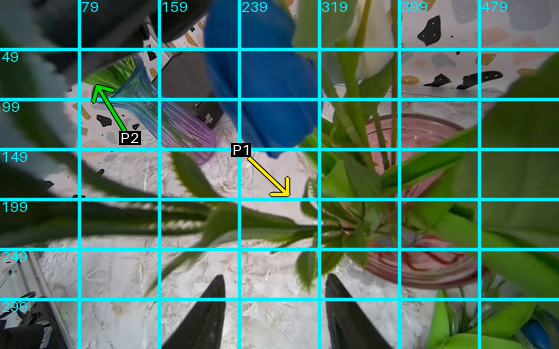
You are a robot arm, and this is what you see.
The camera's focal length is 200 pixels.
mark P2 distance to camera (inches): 12.5
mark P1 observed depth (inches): 14.7
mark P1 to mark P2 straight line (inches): 14.1
